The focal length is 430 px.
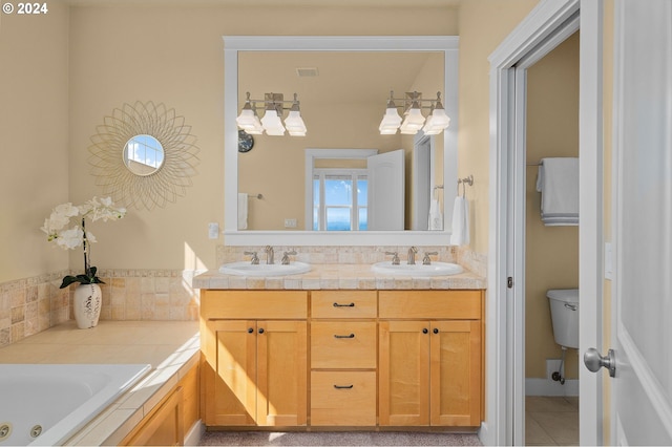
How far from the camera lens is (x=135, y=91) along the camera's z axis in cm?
284

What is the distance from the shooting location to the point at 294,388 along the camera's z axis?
2.31m

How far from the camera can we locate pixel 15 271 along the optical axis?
2357mm

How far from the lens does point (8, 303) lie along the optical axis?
2.32 metres

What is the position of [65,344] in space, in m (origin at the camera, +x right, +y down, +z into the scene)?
(-1.46, 0.66, 2.32)

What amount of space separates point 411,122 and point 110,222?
210cm

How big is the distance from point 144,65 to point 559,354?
3325 mm

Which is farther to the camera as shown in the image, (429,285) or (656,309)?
(429,285)

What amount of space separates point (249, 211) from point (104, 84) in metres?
1.27

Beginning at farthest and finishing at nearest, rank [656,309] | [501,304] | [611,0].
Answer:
[501,304] > [611,0] > [656,309]

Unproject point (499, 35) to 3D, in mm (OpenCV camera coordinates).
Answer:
(825, -952, 2164)

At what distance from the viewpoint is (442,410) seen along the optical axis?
2.33 meters

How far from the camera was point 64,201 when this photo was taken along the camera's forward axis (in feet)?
9.11

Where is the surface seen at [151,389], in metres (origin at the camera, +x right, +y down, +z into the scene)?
(-0.76, 0.68, 1.76)

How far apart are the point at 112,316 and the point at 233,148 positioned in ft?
4.49

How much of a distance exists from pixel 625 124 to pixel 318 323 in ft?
5.84

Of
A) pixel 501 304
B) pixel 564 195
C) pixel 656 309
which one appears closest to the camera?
pixel 656 309

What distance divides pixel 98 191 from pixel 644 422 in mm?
3044

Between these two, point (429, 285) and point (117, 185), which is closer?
point (429, 285)

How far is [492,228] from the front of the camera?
2.21 m

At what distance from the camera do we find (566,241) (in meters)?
2.77

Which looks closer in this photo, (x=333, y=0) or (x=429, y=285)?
(x=429, y=285)

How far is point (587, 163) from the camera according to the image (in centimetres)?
136
